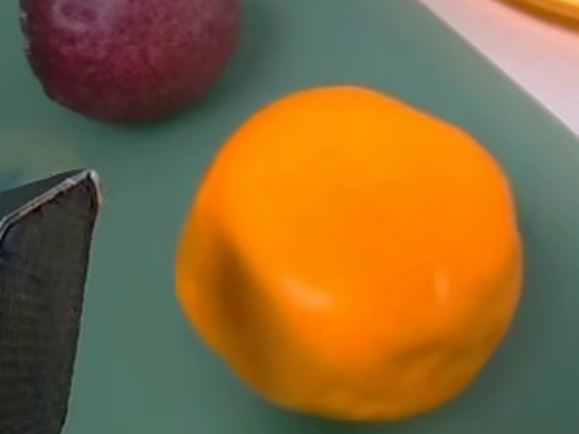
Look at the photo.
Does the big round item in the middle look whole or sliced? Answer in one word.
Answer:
Whole
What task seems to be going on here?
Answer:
The gripper seems to be moving in to pick up a round orange item.
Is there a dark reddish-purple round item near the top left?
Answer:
Yes, there is one.
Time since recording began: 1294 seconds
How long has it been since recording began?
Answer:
It has been 1294 seconds since recording began.
Give me the width of the smooth orange ball at (350, 251), please. Roughly is fine.
Answer:
68 mm, roughly.
